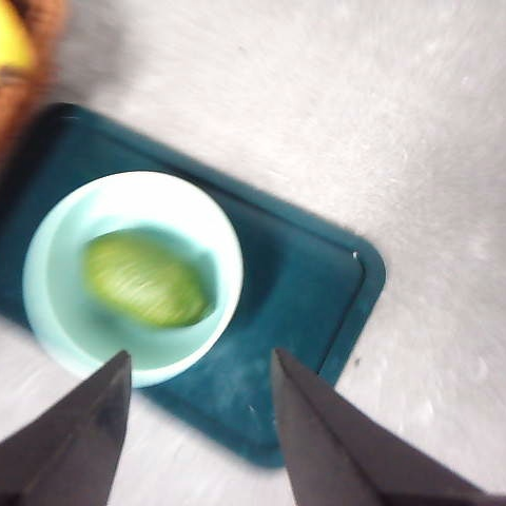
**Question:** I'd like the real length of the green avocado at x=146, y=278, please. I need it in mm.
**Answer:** Around 80 mm, longest side.

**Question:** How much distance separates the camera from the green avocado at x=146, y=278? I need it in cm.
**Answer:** Approximately 27.2 cm.

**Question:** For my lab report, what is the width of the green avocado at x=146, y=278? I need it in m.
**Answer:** It measures about 0.048 m.

